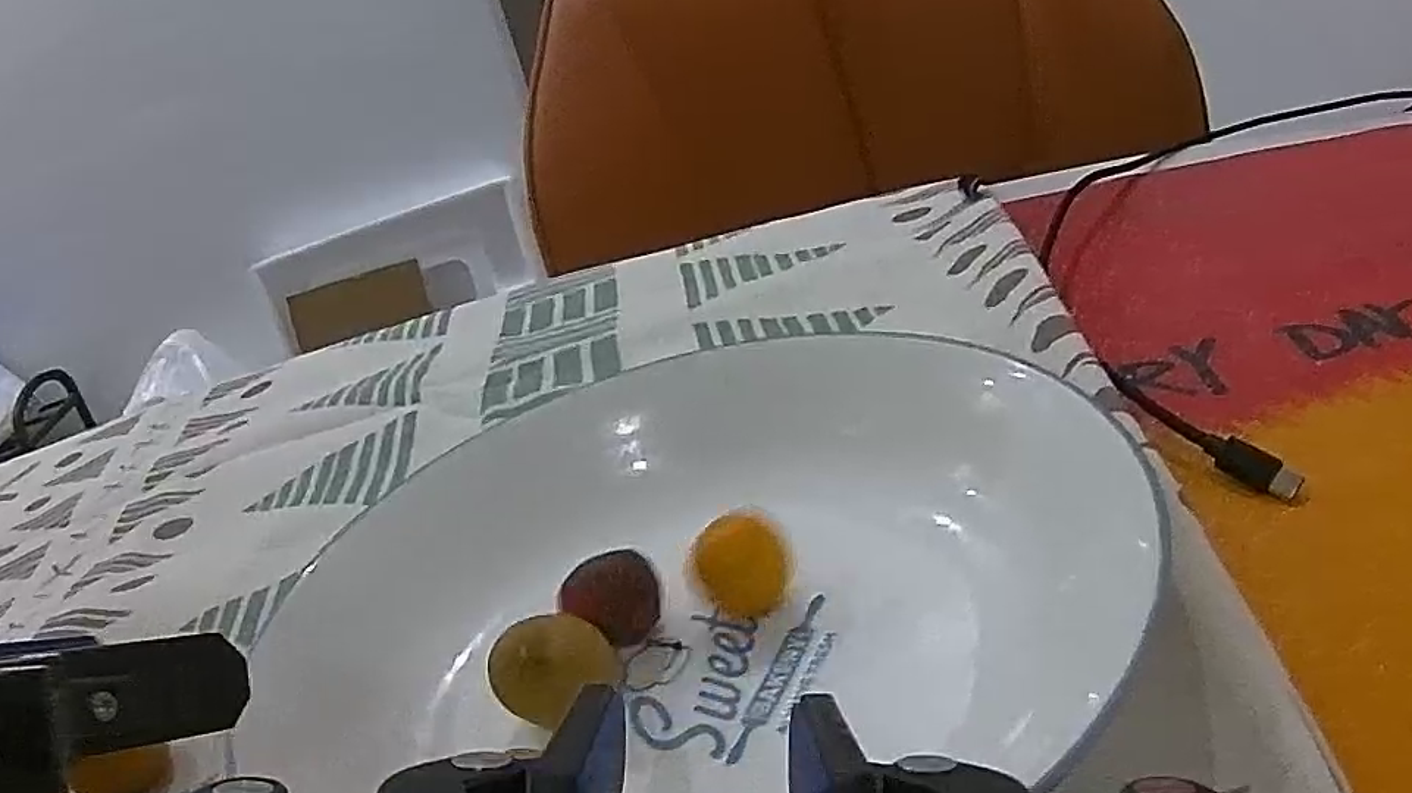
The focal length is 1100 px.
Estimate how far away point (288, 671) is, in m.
0.245
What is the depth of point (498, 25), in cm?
160.1
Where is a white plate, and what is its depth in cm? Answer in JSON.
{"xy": [976, 524], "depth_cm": 25.3}
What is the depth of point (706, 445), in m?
0.309
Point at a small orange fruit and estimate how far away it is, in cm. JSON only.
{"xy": [739, 558], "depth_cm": 25.6}
